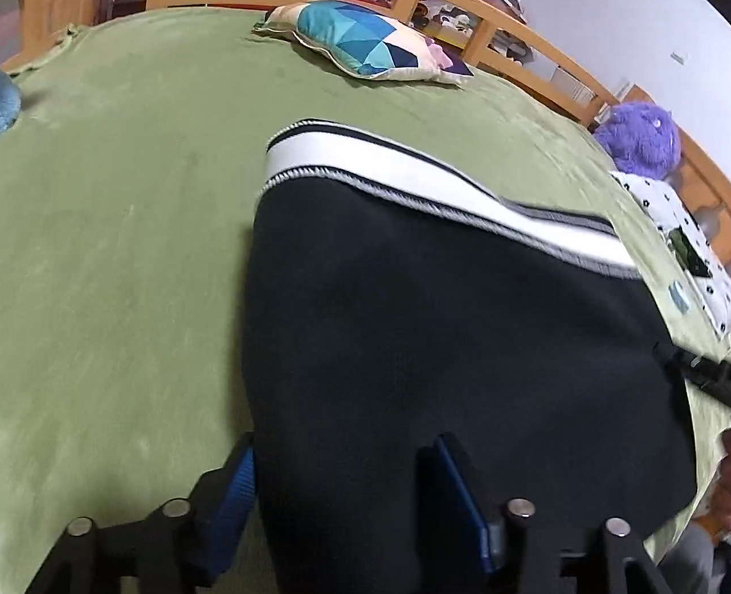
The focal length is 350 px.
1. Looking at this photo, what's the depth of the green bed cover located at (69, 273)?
6.2 inches
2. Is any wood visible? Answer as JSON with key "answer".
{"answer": "yes"}
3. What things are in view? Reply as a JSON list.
["black garment with white band", "green bed cover", "geometric patterned pillow", "fluffy purple object", "spotted white cushion", "wooden bed frame", "gripper"]
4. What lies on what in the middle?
black garment on green bed cover
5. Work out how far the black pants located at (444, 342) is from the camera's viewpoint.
6.4 inches
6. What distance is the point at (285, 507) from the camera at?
3.9 inches
